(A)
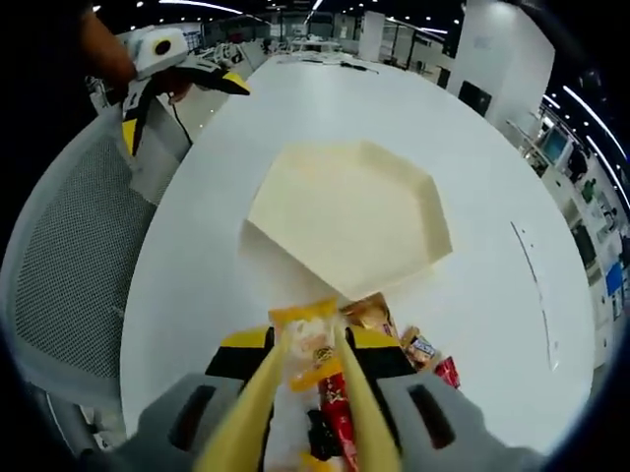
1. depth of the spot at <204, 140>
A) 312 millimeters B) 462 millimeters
A
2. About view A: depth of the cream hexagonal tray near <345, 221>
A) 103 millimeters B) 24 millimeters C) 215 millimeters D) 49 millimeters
C
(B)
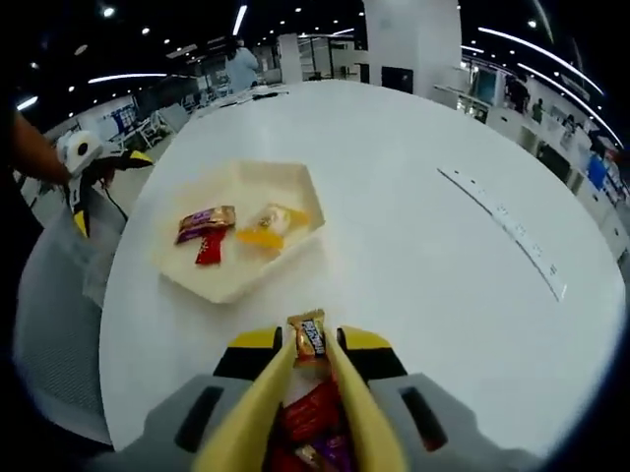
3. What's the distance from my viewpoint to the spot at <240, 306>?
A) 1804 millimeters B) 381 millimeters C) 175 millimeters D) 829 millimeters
C
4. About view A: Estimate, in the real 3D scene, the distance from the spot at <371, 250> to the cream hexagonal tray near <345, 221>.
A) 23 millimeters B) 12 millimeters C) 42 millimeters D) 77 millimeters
C
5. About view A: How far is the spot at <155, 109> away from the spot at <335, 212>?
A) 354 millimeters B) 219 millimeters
A
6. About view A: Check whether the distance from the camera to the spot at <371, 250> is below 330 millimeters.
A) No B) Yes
B
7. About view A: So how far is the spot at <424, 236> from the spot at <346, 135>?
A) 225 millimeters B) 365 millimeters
A
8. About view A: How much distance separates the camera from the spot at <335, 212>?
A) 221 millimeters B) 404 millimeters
A
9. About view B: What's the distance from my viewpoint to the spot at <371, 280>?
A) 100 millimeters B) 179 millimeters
B
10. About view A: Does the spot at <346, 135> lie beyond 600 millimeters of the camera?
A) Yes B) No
B
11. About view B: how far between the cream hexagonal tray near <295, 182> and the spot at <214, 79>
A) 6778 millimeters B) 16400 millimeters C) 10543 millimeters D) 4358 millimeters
A
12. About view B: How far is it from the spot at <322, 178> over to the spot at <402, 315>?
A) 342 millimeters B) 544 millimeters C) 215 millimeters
C
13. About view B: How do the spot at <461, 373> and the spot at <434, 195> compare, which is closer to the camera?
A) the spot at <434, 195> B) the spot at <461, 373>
B
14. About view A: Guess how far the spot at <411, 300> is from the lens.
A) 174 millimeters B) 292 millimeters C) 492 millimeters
A
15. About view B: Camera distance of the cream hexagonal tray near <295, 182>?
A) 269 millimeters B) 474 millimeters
A
